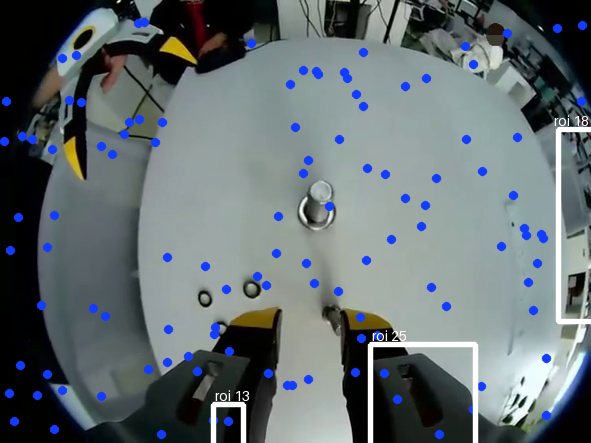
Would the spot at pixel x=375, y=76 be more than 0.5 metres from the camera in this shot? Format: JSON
{"value": false}

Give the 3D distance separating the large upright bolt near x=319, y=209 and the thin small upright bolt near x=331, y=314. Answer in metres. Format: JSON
{"value_m": 0.096}

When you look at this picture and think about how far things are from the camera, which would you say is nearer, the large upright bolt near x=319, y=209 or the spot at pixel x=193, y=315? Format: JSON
{"value": "large upright bolt near x=319, y=209"}

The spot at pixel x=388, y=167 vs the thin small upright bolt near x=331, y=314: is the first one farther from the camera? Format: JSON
{"value": true}

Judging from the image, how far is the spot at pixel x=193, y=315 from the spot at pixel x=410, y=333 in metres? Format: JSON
{"value_m": 0.237}

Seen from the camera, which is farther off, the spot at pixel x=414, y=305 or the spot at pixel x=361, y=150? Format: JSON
{"value": "spot at pixel x=361, y=150"}

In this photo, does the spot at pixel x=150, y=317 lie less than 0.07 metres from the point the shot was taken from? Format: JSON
{"value": false}

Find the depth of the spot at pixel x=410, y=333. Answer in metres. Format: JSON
{"value_m": 0.164}

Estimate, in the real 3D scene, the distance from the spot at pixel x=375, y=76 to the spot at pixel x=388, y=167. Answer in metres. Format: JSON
{"value_m": 0.199}

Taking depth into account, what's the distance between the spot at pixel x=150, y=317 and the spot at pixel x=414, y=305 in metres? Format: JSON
{"value_m": 0.314}

